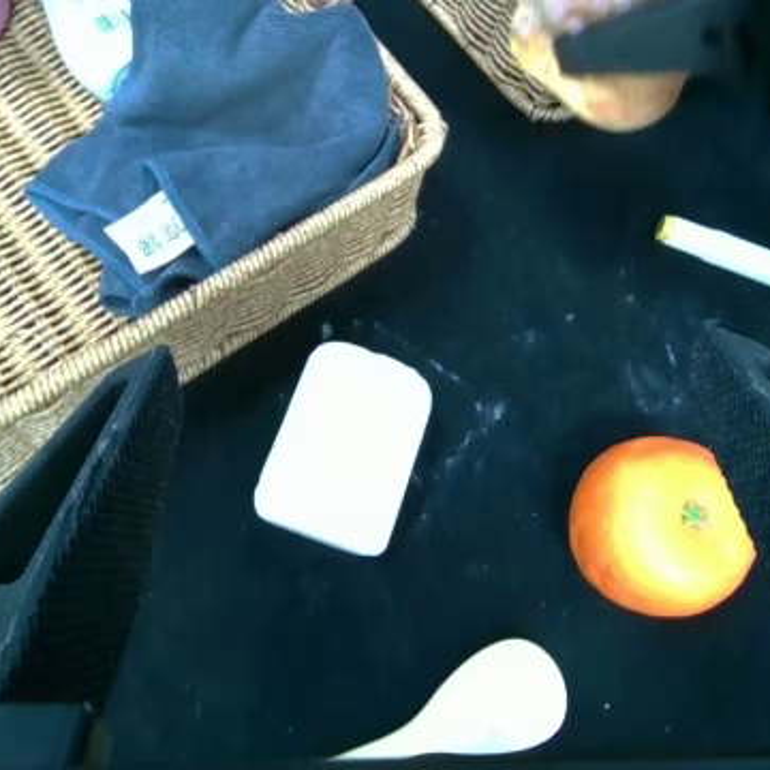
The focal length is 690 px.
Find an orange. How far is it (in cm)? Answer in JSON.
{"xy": [664, 527], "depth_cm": 27.0}
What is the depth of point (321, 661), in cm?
28.3
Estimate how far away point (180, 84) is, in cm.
30.7
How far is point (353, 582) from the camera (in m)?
0.296
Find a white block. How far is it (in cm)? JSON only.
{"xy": [343, 448], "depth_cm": 29.4}
